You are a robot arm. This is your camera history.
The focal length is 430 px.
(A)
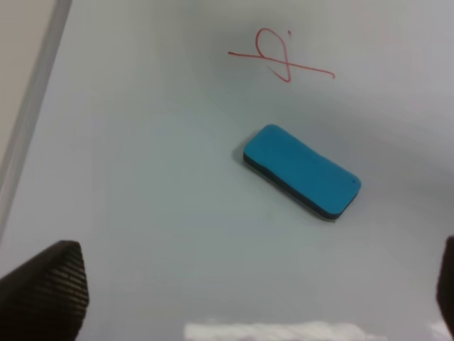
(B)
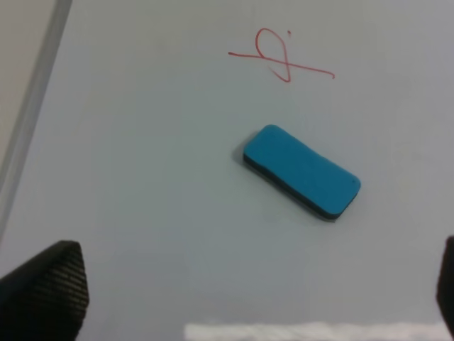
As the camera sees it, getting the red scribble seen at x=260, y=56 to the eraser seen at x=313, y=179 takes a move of 4 centimeters to the right, 13 centimeters down and 8 centimeters back.
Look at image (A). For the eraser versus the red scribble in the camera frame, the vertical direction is down.
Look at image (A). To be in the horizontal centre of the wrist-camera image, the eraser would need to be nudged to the left.
